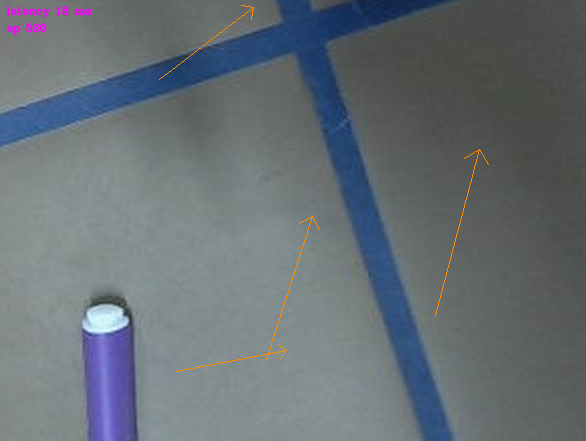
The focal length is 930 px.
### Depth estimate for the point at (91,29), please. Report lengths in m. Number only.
0.289

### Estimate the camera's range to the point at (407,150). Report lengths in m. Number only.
0.300

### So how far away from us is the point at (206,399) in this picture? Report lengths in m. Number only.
0.318

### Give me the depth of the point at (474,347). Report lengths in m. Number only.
0.316

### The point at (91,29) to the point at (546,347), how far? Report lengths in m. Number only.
0.182

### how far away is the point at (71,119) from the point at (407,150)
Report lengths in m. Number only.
0.108

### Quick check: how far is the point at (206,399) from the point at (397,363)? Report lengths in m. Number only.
0.066

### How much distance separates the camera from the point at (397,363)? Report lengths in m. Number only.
0.316

